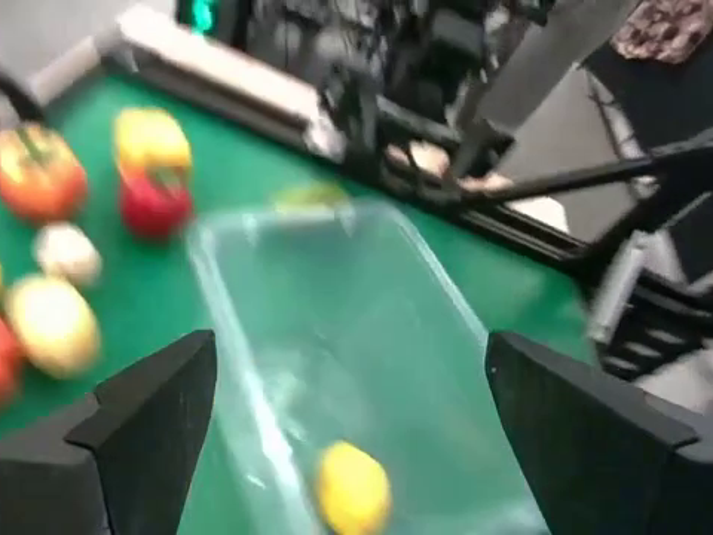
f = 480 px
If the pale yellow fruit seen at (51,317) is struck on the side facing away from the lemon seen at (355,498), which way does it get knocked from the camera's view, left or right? Right
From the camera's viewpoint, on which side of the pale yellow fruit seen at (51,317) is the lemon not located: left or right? Left
